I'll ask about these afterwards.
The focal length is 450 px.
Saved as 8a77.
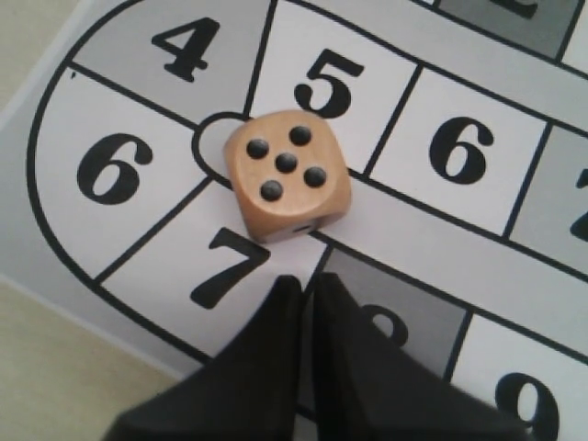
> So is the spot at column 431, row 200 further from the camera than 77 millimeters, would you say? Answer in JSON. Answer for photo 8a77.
{"result": true}
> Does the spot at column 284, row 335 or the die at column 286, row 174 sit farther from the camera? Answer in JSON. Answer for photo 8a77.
{"result": "die at column 286, row 174"}
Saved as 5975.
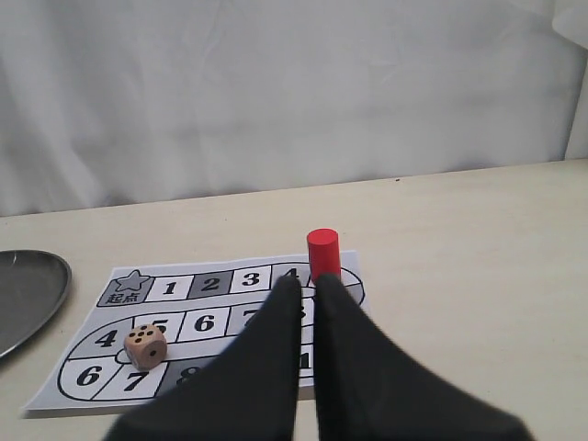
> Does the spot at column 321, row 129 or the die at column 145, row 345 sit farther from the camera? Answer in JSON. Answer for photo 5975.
{"result": "spot at column 321, row 129"}
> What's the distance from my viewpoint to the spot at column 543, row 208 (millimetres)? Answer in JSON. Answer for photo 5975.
{"result_mm": 596}
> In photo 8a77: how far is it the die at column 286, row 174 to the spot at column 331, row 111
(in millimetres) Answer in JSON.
{"result_mm": 43}
